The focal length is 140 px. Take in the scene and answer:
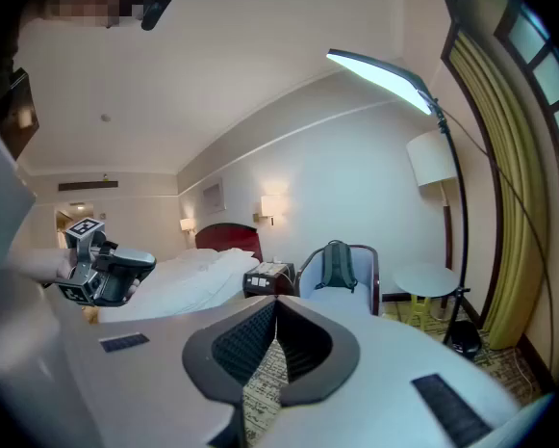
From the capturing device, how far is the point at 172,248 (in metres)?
3.229

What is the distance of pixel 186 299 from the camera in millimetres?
1163

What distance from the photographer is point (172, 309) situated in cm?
101.6

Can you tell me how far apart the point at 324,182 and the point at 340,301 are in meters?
1.236

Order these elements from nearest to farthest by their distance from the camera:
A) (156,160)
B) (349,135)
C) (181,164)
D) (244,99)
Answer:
(349,135), (244,99), (156,160), (181,164)

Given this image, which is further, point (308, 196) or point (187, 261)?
point (187, 261)

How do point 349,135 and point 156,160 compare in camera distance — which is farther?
point 156,160

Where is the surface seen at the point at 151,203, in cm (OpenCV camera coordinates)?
(-319.0, -49.9, 288.6)

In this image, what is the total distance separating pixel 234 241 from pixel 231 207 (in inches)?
23.27

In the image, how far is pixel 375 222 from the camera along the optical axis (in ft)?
4.544

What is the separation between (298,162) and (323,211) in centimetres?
68.5

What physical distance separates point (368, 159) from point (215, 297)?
7.333 ft

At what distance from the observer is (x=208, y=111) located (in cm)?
173.1

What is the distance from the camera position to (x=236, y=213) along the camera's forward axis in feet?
7.814

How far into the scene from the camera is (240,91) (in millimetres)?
1510

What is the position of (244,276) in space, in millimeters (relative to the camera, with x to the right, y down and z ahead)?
(-451, 683, 1816)

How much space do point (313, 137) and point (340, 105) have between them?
20.11 inches

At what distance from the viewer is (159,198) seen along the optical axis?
10.069ft

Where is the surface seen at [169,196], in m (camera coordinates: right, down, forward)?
(-2.963, -0.752, 3.317)

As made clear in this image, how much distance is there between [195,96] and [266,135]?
113.1 cm

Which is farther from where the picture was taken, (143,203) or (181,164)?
(181,164)

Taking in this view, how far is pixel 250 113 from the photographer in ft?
6.476

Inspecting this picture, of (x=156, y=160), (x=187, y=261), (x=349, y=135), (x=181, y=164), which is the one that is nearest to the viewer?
(x=349, y=135)
